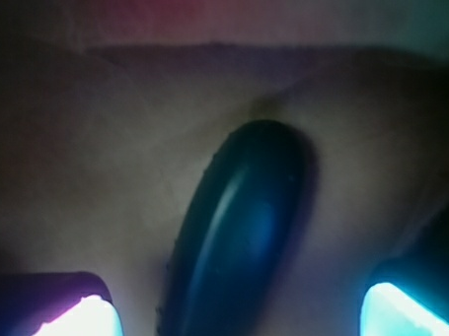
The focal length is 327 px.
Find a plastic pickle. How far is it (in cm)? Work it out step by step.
Pixel: (233, 251)
Edges: (180, 229), (275, 273)
Span in the image = sqrt((275 - 180)**2 + (273 - 229)**2) = 105 px
Physical span ~ 2.3 cm
Depth = focal length * physical span / span in the image = 327 * 2.3 / 105 = 7.2 cm
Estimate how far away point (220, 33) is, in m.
0.081
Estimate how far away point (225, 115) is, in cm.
8.4
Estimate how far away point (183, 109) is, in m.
0.086
